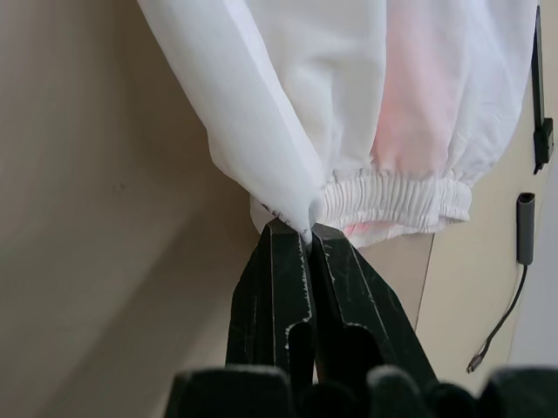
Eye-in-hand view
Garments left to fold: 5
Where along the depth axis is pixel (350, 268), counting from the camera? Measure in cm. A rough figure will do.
7 centimeters
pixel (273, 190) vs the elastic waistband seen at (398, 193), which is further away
the elastic waistband seen at (398, 193)
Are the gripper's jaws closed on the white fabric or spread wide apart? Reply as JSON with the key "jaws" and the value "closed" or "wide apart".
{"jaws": "closed"}
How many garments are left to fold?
5 garments
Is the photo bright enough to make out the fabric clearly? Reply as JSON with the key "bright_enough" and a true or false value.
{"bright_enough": true}
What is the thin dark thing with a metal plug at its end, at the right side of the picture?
A short black cable
